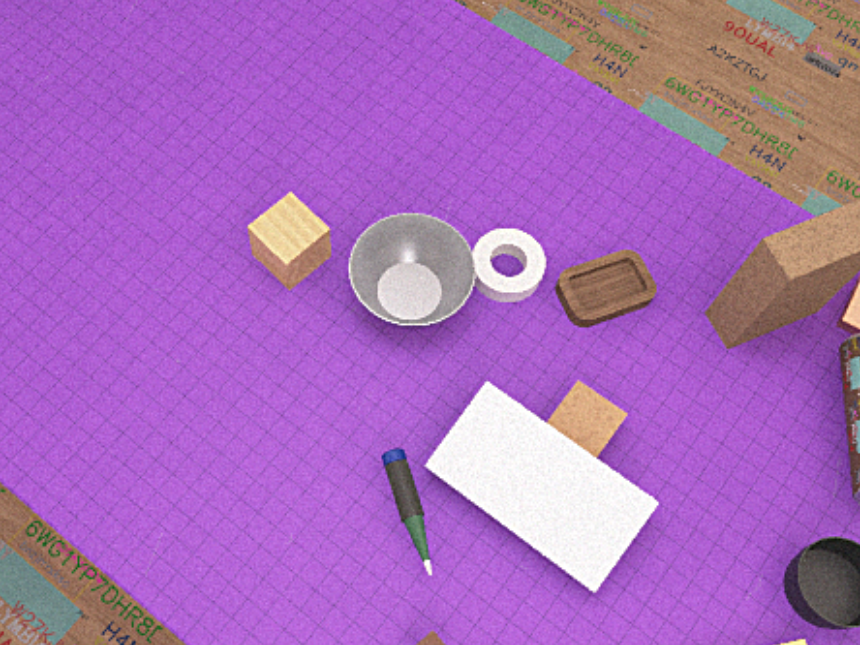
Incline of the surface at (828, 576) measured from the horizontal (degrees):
0°
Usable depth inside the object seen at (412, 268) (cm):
4 cm
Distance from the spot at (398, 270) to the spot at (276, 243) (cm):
11 cm
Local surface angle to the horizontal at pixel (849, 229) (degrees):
0°
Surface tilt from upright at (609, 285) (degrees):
90°
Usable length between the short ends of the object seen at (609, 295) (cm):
6 cm
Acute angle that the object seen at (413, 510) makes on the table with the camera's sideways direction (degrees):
72°
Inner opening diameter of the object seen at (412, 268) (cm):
10 cm
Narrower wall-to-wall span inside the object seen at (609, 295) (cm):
3 cm
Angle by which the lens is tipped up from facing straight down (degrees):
25°
